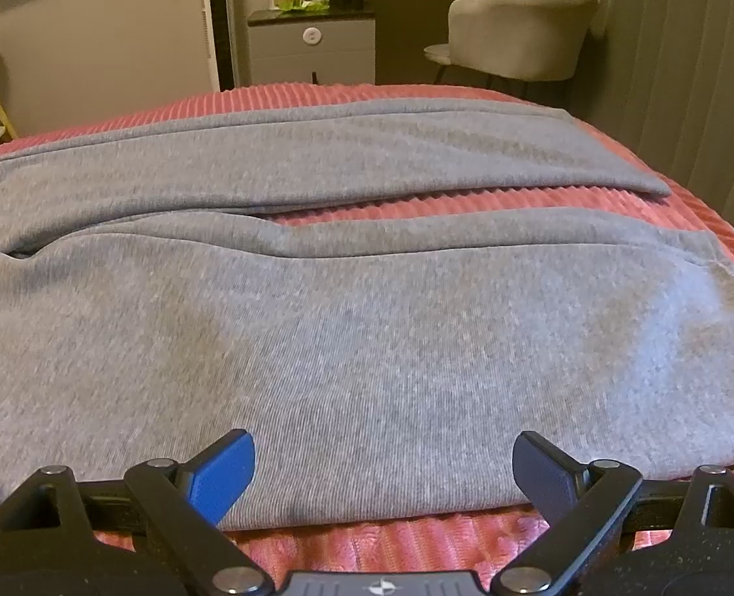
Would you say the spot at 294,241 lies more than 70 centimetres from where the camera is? No.
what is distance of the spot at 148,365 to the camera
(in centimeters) 24.4 centimetres.
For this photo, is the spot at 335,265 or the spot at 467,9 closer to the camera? The spot at 335,265.
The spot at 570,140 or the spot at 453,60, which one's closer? The spot at 570,140.
